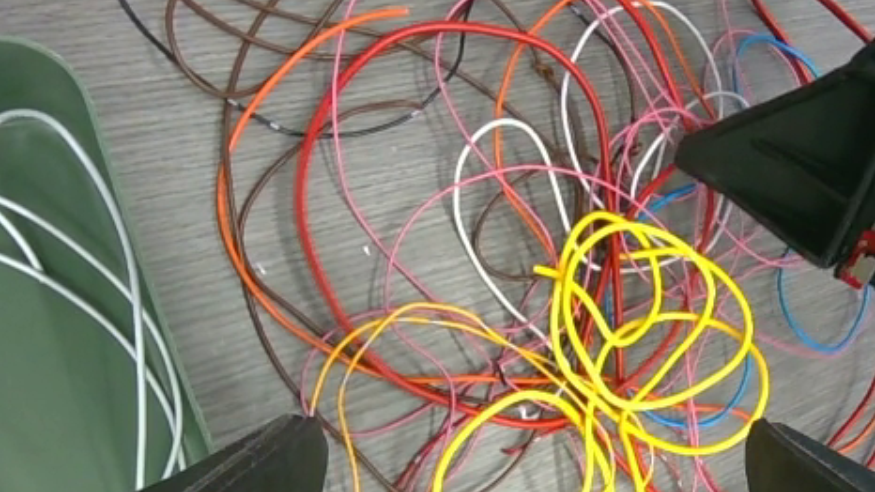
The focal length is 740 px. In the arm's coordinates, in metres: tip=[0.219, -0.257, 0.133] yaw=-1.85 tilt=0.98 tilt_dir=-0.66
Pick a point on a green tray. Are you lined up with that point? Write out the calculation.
Green tray: pixel (42, 389)
Going straight down, the gripper lands at: (368, 403)
Error right in the image: about -0.093 m
Error up in the image: about 0.008 m
Image right, in the arm's axes = (cos(yaw), sin(yaw)) = (cos(-1.85), sin(-1.85)) = (-0.276, -0.961)
Image up, in the arm's axes = (-sin(yaw), cos(yaw)) = (0.961, -0.276)
Move = error right * image right + error up * image up = -0.093 * (-0.276, -0.961) + 0.008 * (0.961, -0.276) = (0.033, 0.087) m
New position = tip + move = (0.219, -0.257) + (0.033, 0.087) = (0.252, -0.170) m
Distance to move = sqrt(0.033^2 + 0.087^2) = 0.093 m
Lined up (within 0.02 m)? 0.093 >= 0.02, so no
